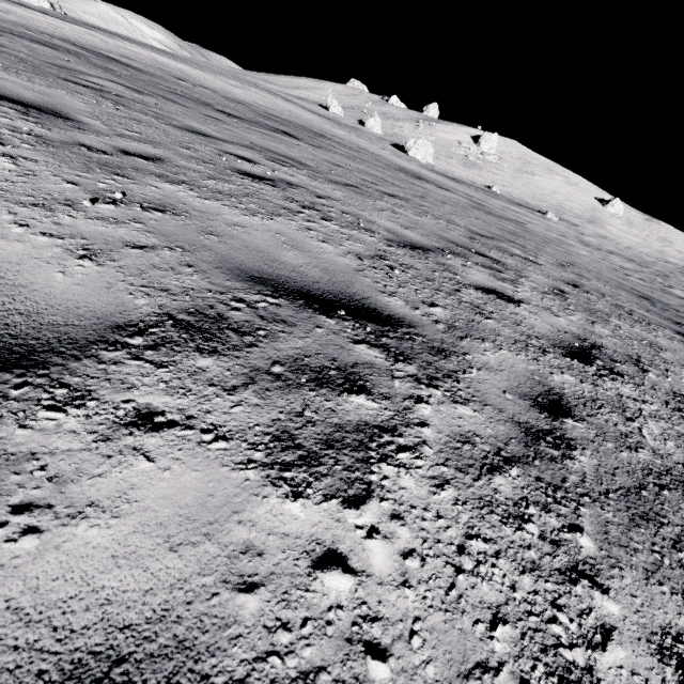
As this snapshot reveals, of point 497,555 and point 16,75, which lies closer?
point 497,555

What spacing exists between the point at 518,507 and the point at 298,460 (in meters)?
0.82

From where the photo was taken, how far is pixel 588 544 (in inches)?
47.8

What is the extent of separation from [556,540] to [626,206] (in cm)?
9443

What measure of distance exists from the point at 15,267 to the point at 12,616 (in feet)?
4.55

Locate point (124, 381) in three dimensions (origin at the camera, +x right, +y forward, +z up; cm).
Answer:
(-74, 117, -13)

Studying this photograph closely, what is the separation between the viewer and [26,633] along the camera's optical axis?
653 mm

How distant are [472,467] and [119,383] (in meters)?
1.33

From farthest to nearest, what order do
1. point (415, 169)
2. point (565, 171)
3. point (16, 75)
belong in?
point (565, 171) > point (415, 169) > point (16, 75)

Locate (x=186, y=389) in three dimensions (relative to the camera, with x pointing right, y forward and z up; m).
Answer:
(-0.55, 1.22, -0.17)

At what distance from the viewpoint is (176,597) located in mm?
760

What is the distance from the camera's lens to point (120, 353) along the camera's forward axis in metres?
1.26

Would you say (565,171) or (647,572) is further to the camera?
(565,171)

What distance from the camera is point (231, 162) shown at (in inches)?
179

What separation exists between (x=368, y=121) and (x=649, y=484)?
5438cm

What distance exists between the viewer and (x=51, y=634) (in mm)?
661

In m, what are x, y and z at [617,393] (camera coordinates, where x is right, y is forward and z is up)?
(2.04, 2.54, -0.38)

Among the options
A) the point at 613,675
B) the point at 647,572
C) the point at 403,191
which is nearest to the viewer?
the point at 613,675

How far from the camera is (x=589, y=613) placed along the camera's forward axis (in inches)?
39.8

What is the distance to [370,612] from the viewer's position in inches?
33.3

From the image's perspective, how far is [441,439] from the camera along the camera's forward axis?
141 centimetres

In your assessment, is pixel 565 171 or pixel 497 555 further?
pixel 565 171

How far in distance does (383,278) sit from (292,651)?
2501 millimetres
